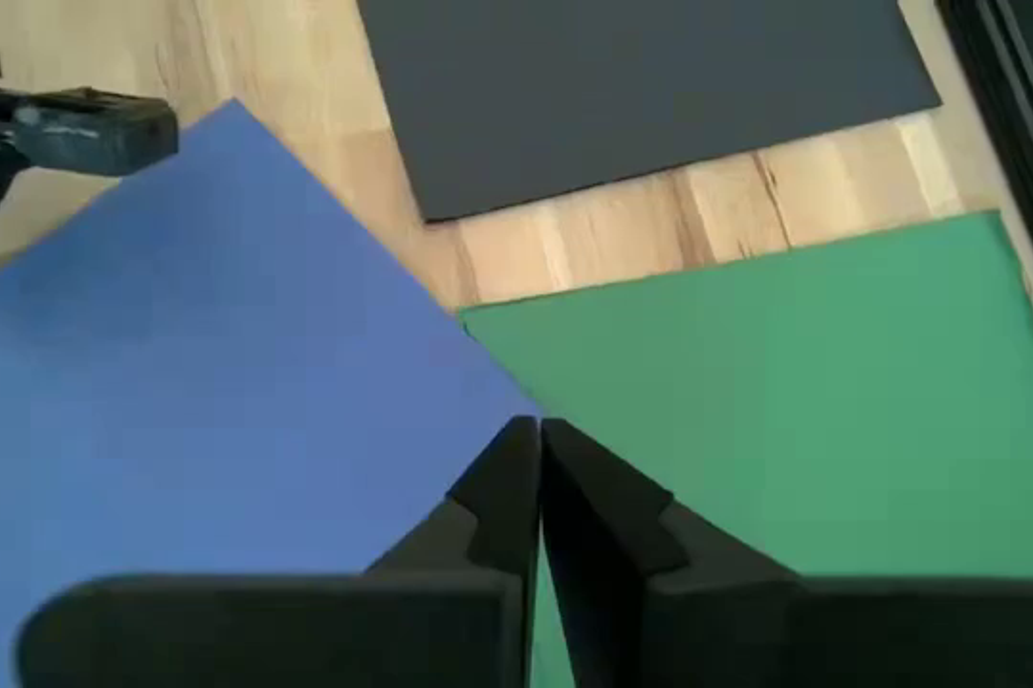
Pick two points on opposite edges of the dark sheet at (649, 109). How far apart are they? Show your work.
True span ≈ 29.4 cm
Edges: (391, 109), (917, 109)
Span in the image = 917 - 391 = 526 px
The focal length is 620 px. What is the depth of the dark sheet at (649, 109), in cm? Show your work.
Distance from the camera = focal length × true span / span in the image = 620 × 29.4 / 526 = 34.7 cm
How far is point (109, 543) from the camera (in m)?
0.261
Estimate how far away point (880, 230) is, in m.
0.330
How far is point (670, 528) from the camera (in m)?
0.066
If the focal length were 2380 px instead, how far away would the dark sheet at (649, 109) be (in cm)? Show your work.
Distance from the camera = focal length × true span / span in the image = 2380 × 29.4 / 526 = 133.0 cm
